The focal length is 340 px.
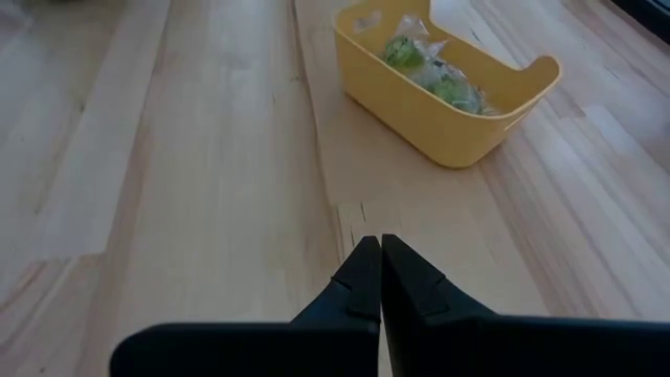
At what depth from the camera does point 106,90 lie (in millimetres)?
288

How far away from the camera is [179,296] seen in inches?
7.39

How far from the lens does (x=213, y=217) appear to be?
21.8 cm

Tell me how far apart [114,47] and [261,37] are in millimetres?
141

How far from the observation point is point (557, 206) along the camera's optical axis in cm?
23.1

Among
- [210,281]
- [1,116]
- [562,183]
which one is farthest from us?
[1,116]

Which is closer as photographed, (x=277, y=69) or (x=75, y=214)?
(x=75, y=214)

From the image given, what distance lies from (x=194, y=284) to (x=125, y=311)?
0.121 feet

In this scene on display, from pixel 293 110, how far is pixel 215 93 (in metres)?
0.071

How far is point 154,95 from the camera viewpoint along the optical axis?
11.28 inches

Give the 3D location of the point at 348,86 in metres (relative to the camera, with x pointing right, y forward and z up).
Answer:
(0.009, 0.279, 0.086)

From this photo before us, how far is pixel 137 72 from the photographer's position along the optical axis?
0.998 ft

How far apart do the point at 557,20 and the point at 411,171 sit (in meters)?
0.301

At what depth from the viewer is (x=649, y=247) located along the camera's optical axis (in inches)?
8.46

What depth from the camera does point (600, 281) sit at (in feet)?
0.658

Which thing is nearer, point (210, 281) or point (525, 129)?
point (210, 281)

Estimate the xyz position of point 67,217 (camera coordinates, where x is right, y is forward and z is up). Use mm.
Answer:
(-173, 215, -17)

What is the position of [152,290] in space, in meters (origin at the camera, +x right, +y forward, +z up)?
(-0.104, 0.189, -0.056)

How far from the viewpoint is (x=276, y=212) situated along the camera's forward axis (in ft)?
0.729

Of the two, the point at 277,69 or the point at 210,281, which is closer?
the point at 210,281

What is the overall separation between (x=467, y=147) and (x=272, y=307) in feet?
0.514

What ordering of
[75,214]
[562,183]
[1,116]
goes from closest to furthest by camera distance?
[75,214] → [562,183] → [1,116]

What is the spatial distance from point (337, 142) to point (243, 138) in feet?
0.237
